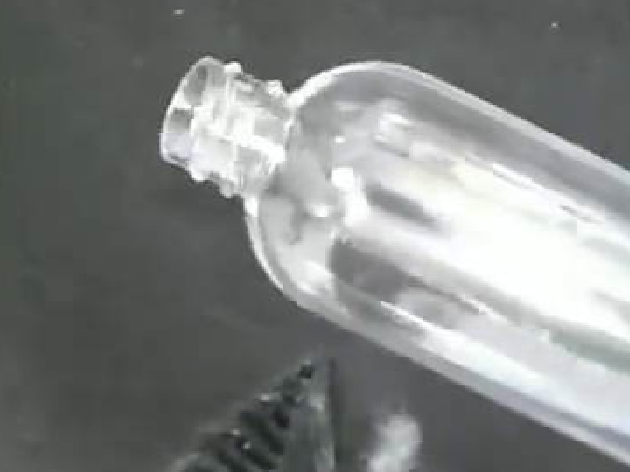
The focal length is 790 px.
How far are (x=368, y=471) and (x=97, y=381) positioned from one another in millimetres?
62

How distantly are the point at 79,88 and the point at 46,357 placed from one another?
0.060 metres

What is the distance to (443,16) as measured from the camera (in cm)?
13.8

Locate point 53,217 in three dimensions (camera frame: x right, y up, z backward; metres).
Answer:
(-0.051, 0.003, -0.163)

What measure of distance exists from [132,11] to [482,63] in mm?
62

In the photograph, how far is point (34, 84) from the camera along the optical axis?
15.3cm

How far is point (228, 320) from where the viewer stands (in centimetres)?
16.7

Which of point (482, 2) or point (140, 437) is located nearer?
point (482, 2)

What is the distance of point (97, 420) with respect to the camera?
181 millimetres

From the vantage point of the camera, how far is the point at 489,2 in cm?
13.5

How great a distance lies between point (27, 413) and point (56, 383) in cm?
1.1

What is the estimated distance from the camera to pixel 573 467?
16.9 cm

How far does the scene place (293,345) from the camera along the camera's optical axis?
0.550ft

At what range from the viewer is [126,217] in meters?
0.161

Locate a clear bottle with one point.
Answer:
(550,282)

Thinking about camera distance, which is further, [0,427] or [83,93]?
[0,427]

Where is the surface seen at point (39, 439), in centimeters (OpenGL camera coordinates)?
(-6.1, -4.6, -18.5)
